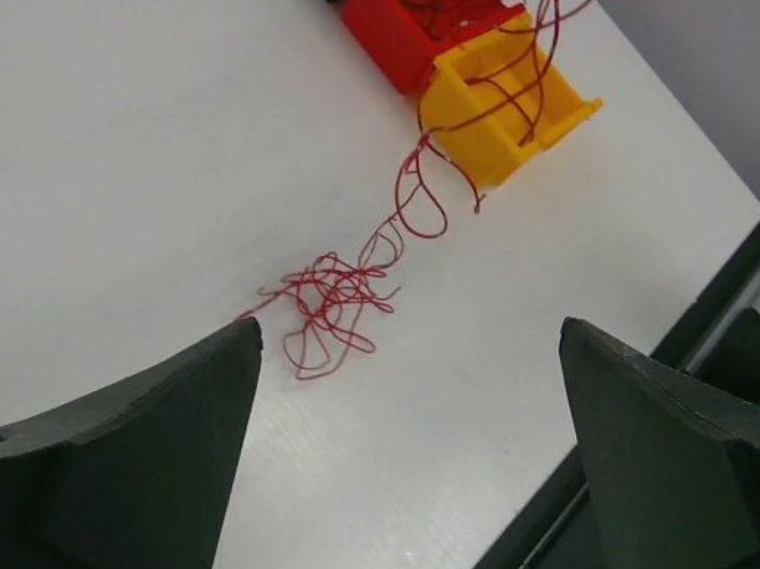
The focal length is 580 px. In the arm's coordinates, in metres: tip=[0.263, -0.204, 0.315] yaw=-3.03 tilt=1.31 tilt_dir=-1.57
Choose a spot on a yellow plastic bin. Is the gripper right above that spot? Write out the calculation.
Yellow plastic bin: at (488, 152)
Spot straight below the gripper: (247, 444)
Gap right in the picture ≈ 0.176 m
Gap up in the picture ≈ 0.256 m
Picture right, in the arm's axes = (cos(yaw), sin(yaw)) = (cos(-3.03), sin(-3.03)) = (-0.994, -0.111)
Picture up, in the arm's axes = (-sin(yaw), cos(yaw)) = (0.111, -0.994)
Move = gap right × picture right + gap up × picture up = 0.176 × (-0.994, -0.111) + 0.256 × (0.111, -0.994) = (-0.147, -0.274) m
Goal = tip + move = (0.263, -0.204) + (-0.147, -0.274) = (0.116, -0.478) m
Distance to move = √((-0.147)² + (-0.274)²) = 0.311 m
Lined up (within 0.02 m)? 0.311 ≥ 0.02, so no
